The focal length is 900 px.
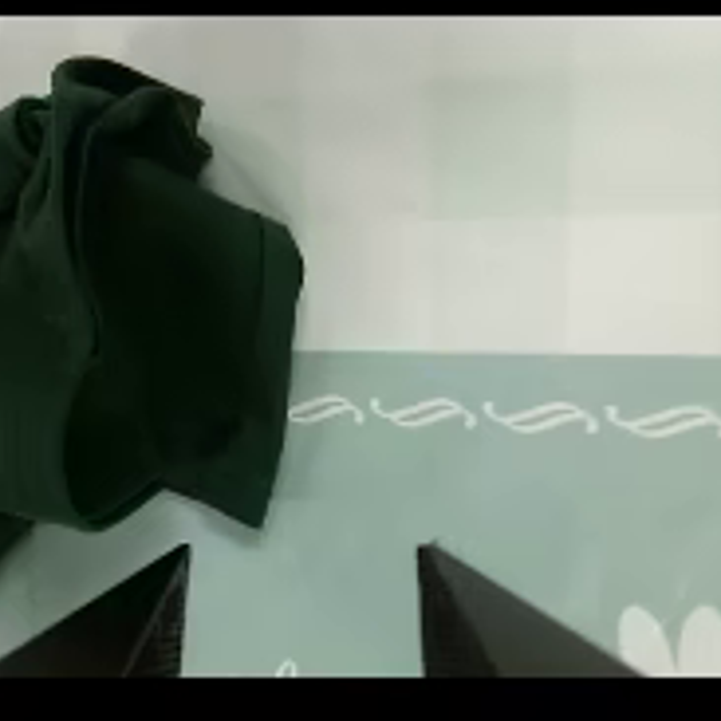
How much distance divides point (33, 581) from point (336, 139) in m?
0.20

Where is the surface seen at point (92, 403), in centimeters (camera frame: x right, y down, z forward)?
(-7.8, 1.3, 26.0)

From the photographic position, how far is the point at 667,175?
0.840 ft

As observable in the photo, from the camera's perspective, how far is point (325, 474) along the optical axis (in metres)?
0.29

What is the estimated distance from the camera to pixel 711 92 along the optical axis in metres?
0.25

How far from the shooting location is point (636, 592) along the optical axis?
0.27 metres

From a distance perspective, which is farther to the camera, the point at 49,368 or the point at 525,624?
the point at 49,368

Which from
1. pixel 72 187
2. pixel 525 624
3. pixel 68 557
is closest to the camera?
pixel 525 624

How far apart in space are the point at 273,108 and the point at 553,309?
0.11m

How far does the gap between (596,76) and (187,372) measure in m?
0.14

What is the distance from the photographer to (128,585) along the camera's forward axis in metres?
0.17

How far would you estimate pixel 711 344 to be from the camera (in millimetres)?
257

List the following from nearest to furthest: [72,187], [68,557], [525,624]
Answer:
[525,624]
[72,187]
[68,557]

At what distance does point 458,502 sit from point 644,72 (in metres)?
0.13

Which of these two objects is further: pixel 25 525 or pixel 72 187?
pixel 25 525

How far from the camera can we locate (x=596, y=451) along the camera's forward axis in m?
0.27

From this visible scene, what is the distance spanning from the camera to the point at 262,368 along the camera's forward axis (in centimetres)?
27.8

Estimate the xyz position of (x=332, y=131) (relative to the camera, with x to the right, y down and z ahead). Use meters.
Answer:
(-0.009, -0.070, 0.280)

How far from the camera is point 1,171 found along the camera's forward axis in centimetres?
26.6

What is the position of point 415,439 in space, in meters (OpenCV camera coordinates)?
(0.017, 0.025, 0.284)

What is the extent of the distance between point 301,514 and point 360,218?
9.8 cm

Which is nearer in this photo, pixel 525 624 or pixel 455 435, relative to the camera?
pixel 525 624

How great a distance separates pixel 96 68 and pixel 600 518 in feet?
0.66
